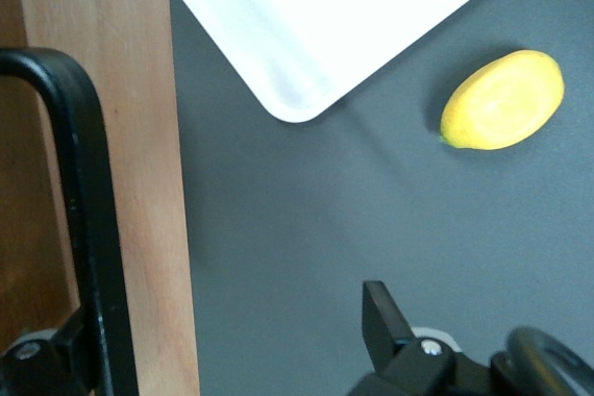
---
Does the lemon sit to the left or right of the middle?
right
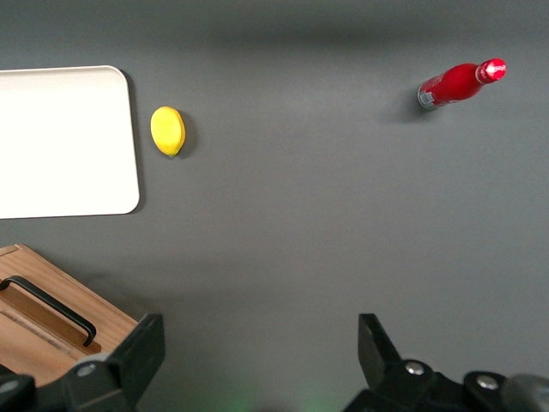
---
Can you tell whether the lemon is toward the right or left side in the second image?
left
